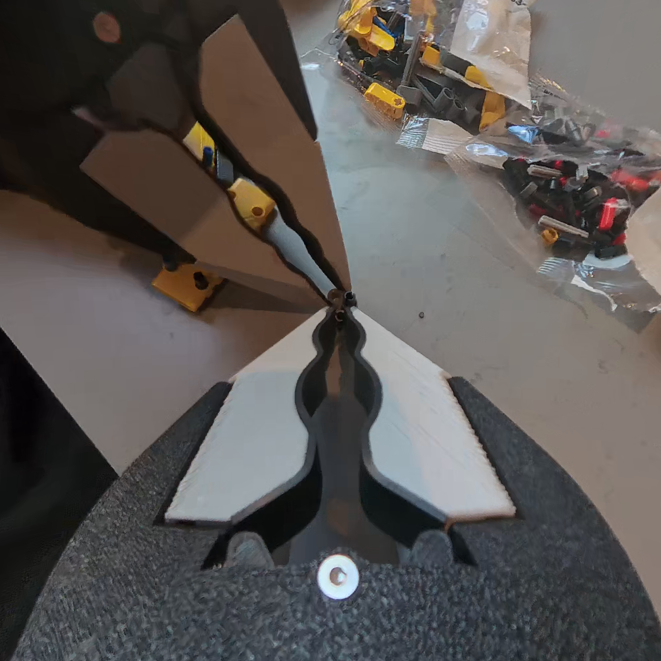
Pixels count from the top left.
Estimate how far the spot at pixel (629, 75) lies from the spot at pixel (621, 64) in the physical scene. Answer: 0.9 centimetres.
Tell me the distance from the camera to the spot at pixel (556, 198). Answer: 17.9 centimetres.
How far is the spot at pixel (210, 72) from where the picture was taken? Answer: 11.2 centimetres.
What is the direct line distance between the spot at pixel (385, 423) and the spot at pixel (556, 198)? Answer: 16.5 centimetres.
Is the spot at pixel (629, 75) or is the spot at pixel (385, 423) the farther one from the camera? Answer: The spot at pixel (629, 75).
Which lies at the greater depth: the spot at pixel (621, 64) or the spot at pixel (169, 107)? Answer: The spot at pixel (621, 64).
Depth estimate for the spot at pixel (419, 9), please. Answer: 21.1 centimetres.
